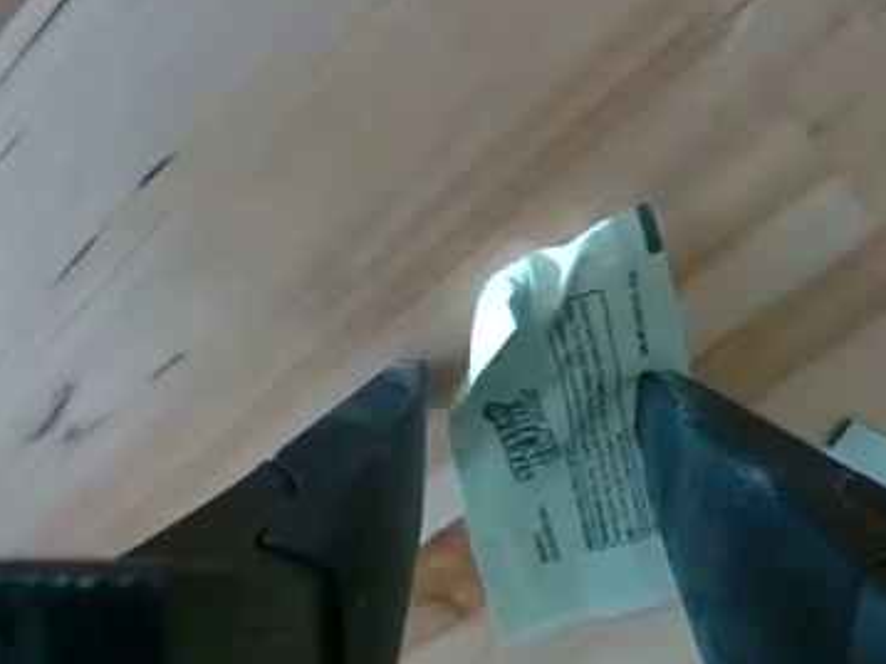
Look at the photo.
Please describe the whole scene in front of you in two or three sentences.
I see a light wooden surface with visible grain and some dark streaks on the left. A crinkled, pale blue-green packet with dark printing lies between my dark gripper jaws. Part of another pale item with a dark edge shows at the right side of the view.
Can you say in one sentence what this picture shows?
My two dark gripper jaws are on either side of a small, pale blue-green printed packet on a wooden surface.
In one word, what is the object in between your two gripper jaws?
Packet.
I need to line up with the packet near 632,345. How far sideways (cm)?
Something like 0.9 centimeters to the right.
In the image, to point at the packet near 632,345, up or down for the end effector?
Nudge it up.
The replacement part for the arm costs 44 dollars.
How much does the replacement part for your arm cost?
It costs 44 dollars.
